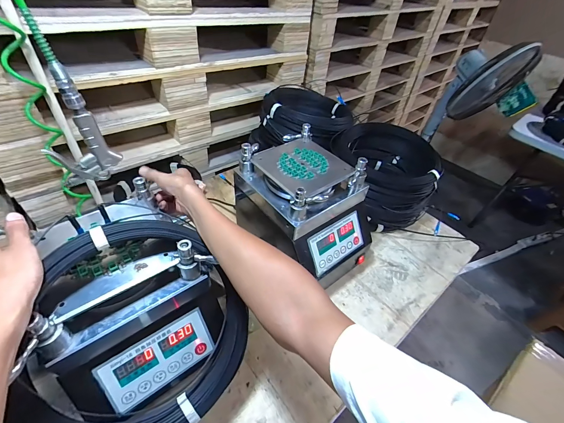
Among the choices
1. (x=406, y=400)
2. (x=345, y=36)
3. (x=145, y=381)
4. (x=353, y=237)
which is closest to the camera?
(x=406, y=400)

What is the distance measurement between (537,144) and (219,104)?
2.12 m

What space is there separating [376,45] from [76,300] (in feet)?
5.38

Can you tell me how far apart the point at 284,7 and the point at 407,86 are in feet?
4.18

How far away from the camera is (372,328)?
2.112 ft

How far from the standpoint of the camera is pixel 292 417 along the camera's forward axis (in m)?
0.50

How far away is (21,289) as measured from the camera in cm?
28.0

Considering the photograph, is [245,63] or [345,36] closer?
[245,63]

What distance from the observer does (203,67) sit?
86.2 centimetres

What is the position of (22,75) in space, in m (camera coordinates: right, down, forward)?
(-0.547, -0.286, 0.580)

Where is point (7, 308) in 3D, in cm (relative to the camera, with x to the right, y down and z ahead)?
(-26.3, 9.3, 26.3)

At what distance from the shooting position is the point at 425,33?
167.5cm

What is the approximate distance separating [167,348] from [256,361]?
0.21 m

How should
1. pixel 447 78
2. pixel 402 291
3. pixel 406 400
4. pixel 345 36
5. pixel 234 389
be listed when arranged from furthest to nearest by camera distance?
pixel 447 78
pixel 345 36
pixel 402 291
pixel 234 389
pixel 406 400

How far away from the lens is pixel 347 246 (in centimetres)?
63.2

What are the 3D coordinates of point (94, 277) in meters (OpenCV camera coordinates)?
(-0.248, 0.088, 0.364)

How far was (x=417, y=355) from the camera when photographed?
4.491ft

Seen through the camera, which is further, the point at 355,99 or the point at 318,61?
the point at 355,99

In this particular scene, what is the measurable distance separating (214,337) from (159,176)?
0.29 meters

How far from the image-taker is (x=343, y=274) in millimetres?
743

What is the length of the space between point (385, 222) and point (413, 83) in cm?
158.7

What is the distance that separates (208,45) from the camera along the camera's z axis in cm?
105.9

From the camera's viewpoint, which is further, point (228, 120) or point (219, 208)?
point (228, 120)
